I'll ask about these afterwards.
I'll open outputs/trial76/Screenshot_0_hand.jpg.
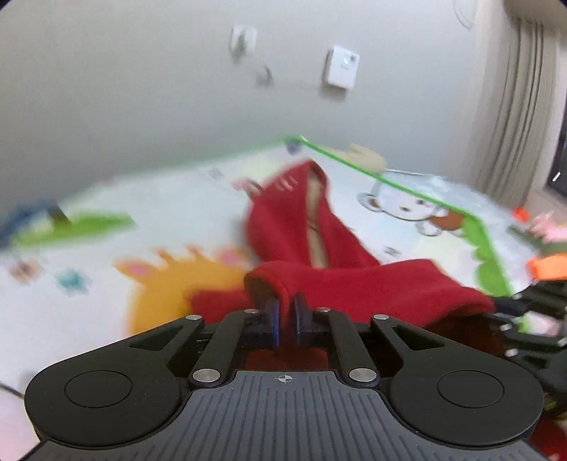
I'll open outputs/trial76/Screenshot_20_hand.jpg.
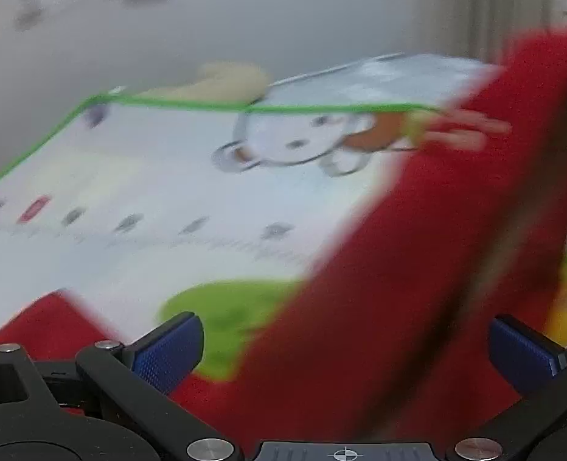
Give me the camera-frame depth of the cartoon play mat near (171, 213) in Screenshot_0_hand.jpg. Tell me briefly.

Estimated at 529 millimeters.

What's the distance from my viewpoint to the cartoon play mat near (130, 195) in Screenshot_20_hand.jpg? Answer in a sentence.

That's 582 millimeters.

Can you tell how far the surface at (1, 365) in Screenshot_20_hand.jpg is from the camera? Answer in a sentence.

I'd say 85 millimeters.

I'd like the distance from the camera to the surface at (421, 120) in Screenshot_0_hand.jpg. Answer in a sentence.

Its depth is about 1117 millimeters.

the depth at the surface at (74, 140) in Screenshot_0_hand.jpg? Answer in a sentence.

The camera is 603 millimeters from the surface at (74, 140) in Screenshot_0_hand.jpg.

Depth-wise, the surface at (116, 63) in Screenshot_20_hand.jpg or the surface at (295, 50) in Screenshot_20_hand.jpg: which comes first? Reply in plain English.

The surface at (116, 63) in Screenshot_20_hand.jpg, by the look of it.

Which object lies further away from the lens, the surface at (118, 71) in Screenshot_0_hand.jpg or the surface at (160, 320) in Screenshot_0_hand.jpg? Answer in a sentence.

The surface at (118, 71) in Screenshot_0_hand.jpg is deeper.

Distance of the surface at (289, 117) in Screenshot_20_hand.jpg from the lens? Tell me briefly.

Close to 639 millimeters.

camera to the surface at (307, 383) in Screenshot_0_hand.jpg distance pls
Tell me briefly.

Roughly 60 millimeters from the viewpoint.

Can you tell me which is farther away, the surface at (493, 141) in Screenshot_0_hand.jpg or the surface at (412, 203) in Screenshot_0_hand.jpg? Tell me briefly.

The surface at (493, 141) in Screenshot_0_hand.jpg, by depth.

